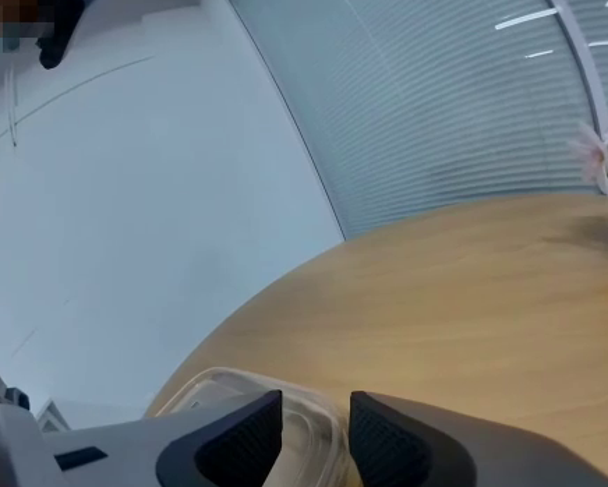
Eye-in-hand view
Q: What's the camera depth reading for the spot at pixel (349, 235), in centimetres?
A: 105
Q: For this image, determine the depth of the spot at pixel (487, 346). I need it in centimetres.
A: 12
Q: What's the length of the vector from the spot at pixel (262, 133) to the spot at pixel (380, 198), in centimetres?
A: 73
